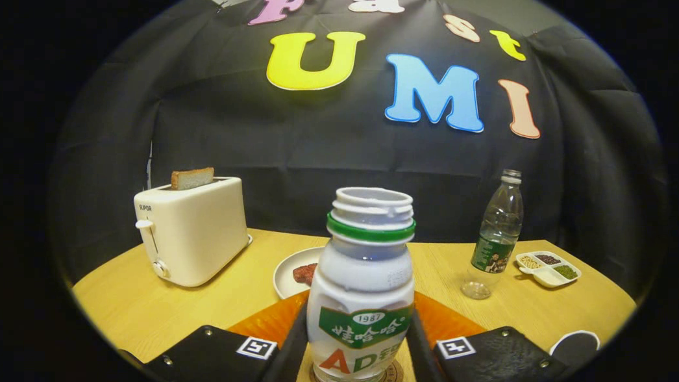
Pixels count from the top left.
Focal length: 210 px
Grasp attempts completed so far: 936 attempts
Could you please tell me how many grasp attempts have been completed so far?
So far, 936 grasp attempts have been completed.
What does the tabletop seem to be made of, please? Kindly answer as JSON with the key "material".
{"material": "wood"}
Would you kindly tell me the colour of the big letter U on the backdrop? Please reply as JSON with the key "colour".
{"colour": "yellow"}
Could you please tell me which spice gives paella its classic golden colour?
Saffron
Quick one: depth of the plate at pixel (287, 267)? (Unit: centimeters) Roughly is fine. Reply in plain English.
The camera sees the plate at pixel (287, 267) at a depth of 32 centimetres.
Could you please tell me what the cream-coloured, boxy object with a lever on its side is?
It is a toaster.
